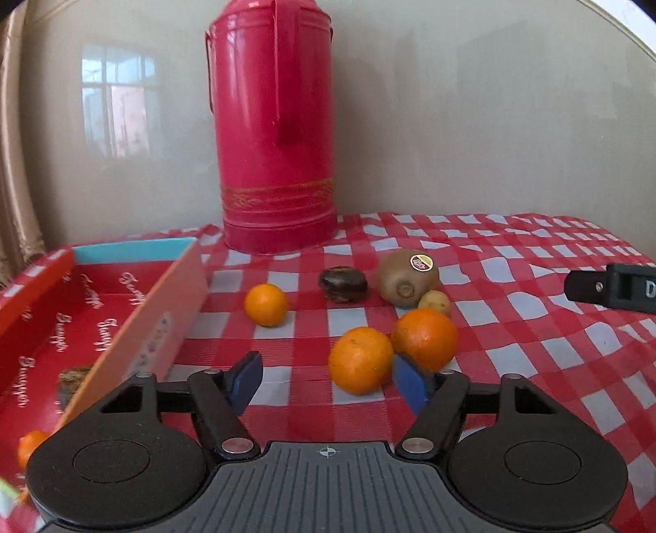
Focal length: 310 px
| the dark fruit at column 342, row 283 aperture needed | 40 millimetres |
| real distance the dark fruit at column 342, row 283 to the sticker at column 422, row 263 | 65 millimetres |
